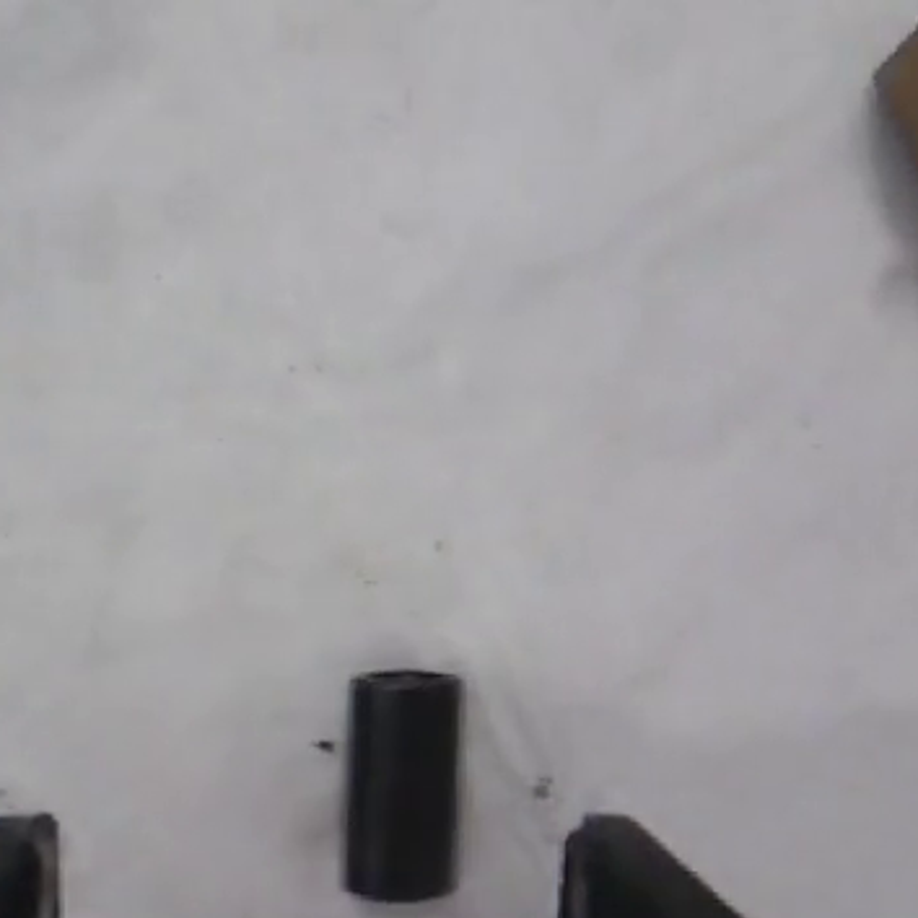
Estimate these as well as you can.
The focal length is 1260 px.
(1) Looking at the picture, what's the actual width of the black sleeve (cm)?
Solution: About 1.9 centimetres.
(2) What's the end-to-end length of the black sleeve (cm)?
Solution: About 3.6 centimetres.
